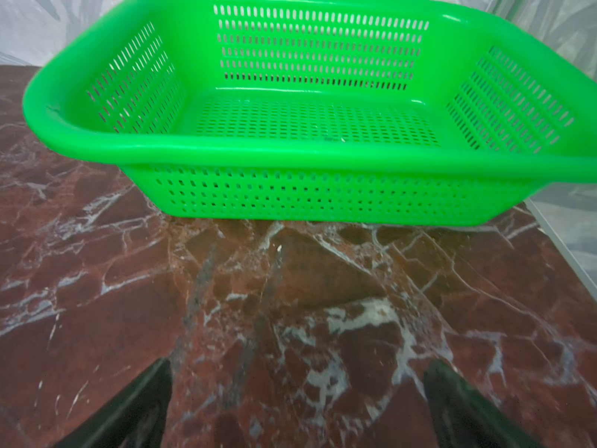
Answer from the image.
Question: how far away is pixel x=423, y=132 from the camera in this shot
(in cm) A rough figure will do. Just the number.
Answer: 30

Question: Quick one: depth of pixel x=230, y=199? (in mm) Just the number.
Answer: 180

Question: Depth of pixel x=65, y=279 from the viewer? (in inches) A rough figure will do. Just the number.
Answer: 7

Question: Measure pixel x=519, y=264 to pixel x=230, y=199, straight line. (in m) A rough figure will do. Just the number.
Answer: 0.24

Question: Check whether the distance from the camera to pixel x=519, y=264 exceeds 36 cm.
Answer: no

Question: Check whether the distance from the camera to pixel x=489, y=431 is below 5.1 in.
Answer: yes

